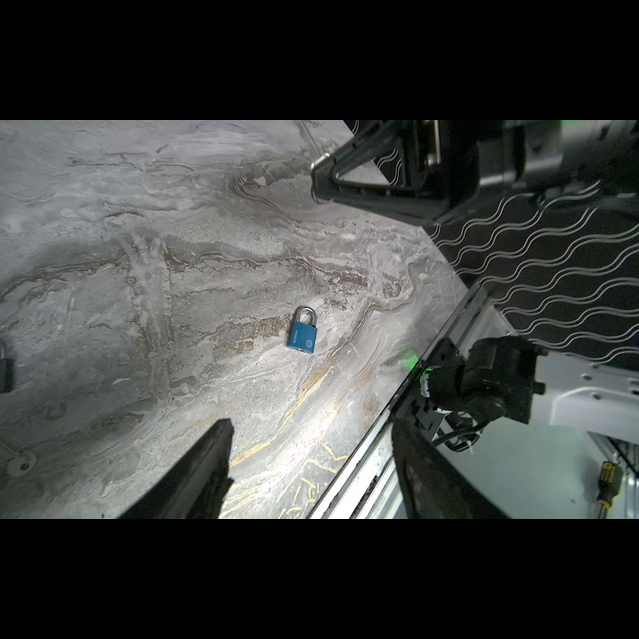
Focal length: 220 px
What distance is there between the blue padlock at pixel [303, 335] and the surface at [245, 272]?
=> Close to 4.7 in.
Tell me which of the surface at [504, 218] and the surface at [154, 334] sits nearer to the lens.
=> The closer one is the surface at [154, 334].
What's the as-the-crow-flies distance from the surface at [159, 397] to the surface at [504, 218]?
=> Roughly 24.7 in in a straight line.
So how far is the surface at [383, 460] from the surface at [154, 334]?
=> Approximately 13.2 in.
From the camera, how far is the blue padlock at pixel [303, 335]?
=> 12.3 in from the camera.
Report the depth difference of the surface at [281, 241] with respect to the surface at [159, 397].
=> It's 4.7 in farther away.
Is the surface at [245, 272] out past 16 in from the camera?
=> no
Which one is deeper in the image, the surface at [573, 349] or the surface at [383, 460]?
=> The more distant is the surface at [573, 349].
